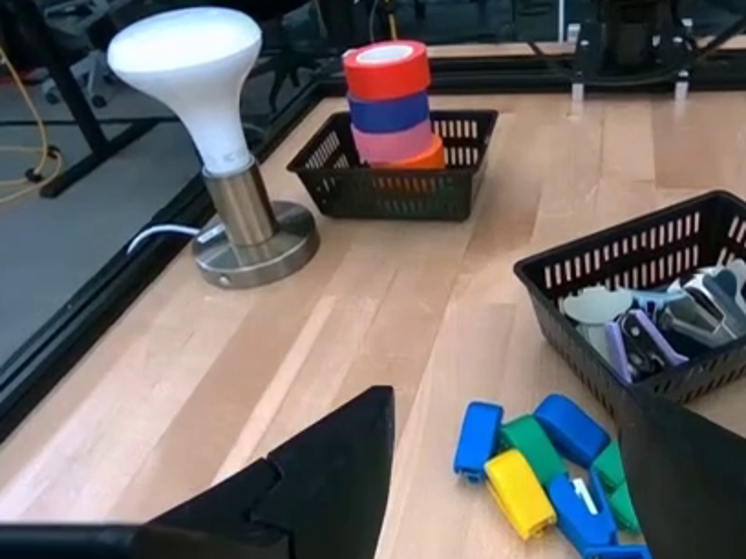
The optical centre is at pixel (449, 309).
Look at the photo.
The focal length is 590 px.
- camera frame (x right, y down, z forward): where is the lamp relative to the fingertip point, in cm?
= (-17.1, -17.2, 24.4)
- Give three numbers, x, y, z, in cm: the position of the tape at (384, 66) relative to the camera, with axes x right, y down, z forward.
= (-4.6, -17.3, 42.0)
